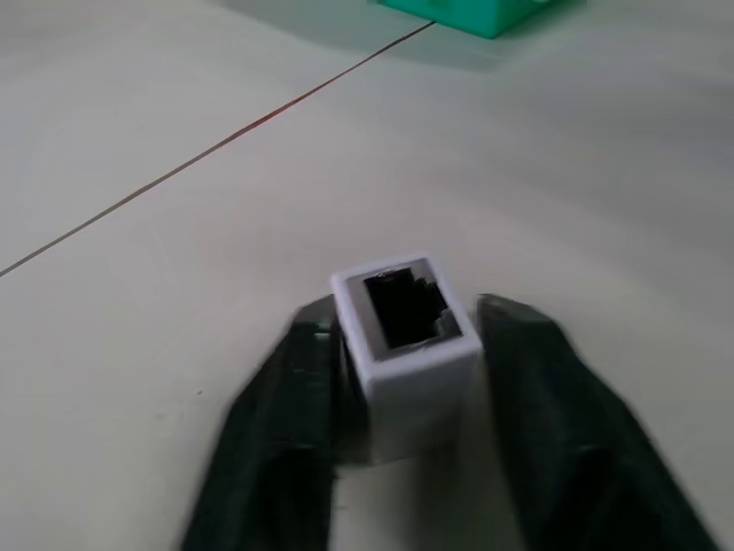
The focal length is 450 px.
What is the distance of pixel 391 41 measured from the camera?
0.653 ft

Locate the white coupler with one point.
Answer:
[403, 344]

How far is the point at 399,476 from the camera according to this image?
0.277 feet

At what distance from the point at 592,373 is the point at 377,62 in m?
0.160

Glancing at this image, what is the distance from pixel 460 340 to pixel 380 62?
5.91 inches

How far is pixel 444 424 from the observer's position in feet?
0.275

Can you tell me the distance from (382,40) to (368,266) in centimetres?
15.1

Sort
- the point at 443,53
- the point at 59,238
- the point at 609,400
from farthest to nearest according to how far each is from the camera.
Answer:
the point at 443,53 > the point at 59,238 > the point at 609,400

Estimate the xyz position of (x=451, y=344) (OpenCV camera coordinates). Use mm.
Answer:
(14, 12, 78)

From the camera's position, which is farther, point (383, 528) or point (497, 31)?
point (497, 31)

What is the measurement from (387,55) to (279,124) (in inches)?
2.44

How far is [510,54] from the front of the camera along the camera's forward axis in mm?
189

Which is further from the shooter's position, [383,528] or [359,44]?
[359,44]

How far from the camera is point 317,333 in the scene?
8.5 cm

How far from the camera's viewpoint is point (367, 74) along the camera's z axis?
0.184 meters

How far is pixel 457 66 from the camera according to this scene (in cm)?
18.5

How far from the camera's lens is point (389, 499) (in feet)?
0.270

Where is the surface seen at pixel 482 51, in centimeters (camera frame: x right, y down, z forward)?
(4.9, -9.6, 19.1)
